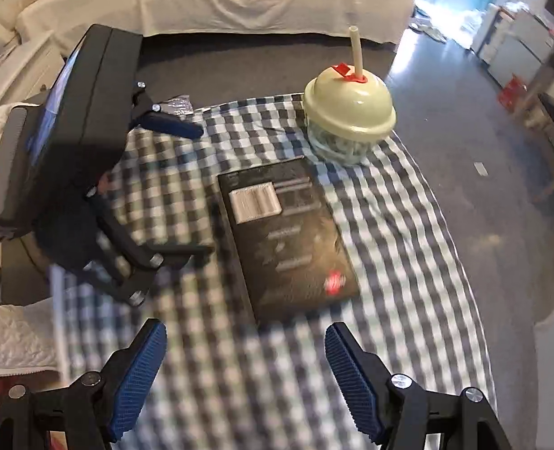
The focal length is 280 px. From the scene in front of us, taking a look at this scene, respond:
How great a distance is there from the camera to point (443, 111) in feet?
3.83

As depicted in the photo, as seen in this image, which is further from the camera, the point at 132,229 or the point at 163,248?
the point at 132,229

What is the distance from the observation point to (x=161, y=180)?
225mm

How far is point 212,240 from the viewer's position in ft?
0.68

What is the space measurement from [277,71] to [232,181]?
3.771ft

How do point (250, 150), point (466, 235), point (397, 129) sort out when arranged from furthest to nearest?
point (397, 129) > point (466, 235) > point (250, 150)

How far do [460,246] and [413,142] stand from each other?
0.46 metres

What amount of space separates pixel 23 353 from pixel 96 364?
1.146ft

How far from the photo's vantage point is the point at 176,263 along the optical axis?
174 mm

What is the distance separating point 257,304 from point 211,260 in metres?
0.06

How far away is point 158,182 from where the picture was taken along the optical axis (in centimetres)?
22.4

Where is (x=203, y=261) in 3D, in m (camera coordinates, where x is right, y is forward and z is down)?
(-0.054, 0.198, 0.027)

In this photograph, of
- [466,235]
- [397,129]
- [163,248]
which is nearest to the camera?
[163,248]

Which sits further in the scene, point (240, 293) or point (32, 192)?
point (240, 293)

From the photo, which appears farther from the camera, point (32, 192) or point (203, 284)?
point (203, 284)

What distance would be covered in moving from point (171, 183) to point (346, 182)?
0.15 meters

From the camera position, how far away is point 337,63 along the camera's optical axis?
47.88 inches

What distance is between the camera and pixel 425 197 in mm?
235

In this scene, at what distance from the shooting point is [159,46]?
1.19 meters

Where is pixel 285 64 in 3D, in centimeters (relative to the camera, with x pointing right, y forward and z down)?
(5.7, 116.5, -76.7)

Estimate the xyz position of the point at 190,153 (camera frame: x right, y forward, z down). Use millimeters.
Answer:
(-77, 238, -66)

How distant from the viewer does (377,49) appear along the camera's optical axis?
1.38 meters

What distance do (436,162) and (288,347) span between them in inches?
43.28
